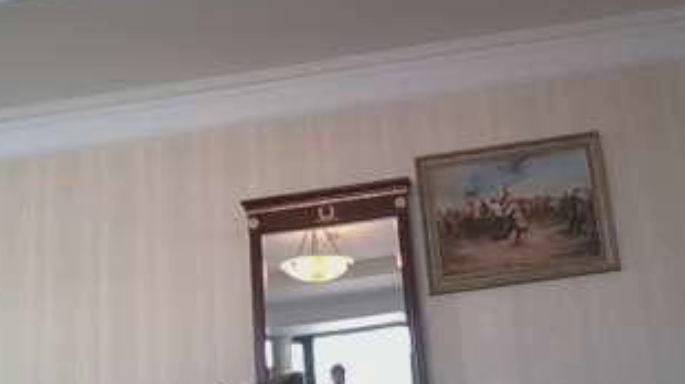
| the painting at <515, 212> distance to camera | 12.0 ft |
| the painting at <515, 212> width (real) | 2.5 ft |
